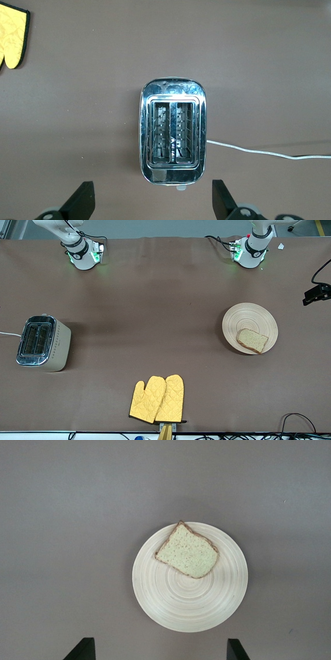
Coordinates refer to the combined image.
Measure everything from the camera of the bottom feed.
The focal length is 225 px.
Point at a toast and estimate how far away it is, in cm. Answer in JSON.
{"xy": [188, 551], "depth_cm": 56.4}
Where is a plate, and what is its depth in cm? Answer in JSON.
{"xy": [185, 606], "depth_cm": 62.9}
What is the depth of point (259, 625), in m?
0.67
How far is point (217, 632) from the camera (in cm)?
67.2
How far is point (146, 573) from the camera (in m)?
0.60
